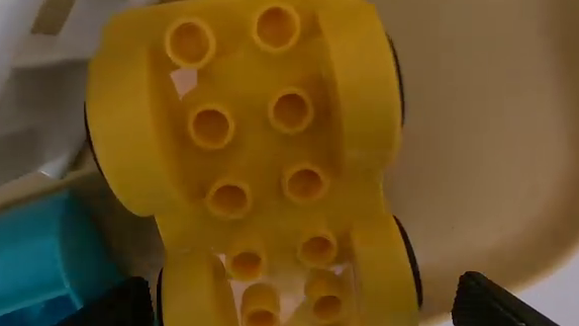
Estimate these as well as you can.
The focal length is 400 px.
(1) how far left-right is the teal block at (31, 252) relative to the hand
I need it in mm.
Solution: 61 mm left, more or less.
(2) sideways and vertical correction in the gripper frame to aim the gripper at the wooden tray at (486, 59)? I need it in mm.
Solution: It's 48 mm right and 49 mm up in the gripper's frame.
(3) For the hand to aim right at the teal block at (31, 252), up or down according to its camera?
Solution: The gripper should go up.
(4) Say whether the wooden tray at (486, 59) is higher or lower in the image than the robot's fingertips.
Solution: In the image, the wooden tray at (486, 59) appears higher than the robot's fingertips.
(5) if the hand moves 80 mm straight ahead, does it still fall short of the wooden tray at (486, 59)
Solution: no
